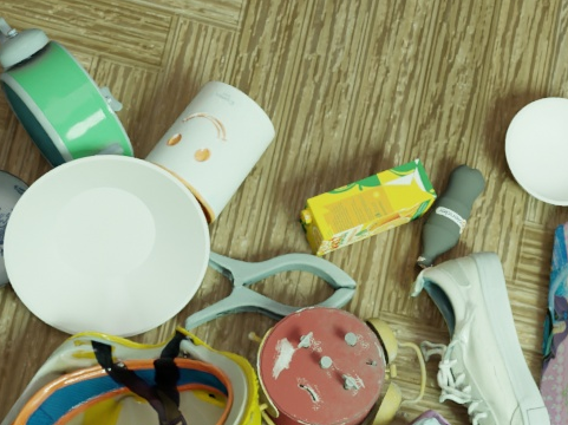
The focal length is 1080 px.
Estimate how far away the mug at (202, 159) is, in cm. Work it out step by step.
Edge pixels: (252, 99), (183, 184)
Physical span ≈ 10.1 cm
Apparent span = sqrt((252 - 183)^2 + (184 - 99)^2) = 109 px
Distance from the camera = focal length * physical span / apparent span = 1080 * 10.1 / 109 = 100.1 cm
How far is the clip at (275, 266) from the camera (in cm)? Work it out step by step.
Edge pixels: (188, 316), (354, 295)
Physical span ≈ 15.5 cm
Apparent span = sqrt((354 - 188)^2 + (316 - 295)^2) = 167 px
Distance from the camera = focal length * physical span / apparent span = 1080 * 15.5 / 167 = 100.2 cm
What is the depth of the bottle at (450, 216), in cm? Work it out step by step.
Edge pixels: (472, 167), (423, 267)
Physical span ≈ 10.7 cm
Apparent span = sqrt((472 - 423)^2 + (267 - 167)^2) = 111 px
Distance from the camera = focal length * physical span / apparent span = 1080 * 10.7 / 111 = 104.1 cm
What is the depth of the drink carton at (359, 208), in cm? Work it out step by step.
Edge pixels: (304, 232), (431, 182)
Physical span ≈ 12.8 cm
Apparent span = sqrt((431 - 304)^2 + (232 - 182)^2) = 136 px
Distance from the camera = focal length * physical span / apparent span = 1080 * 12.8 / 136 = 101.6 cm
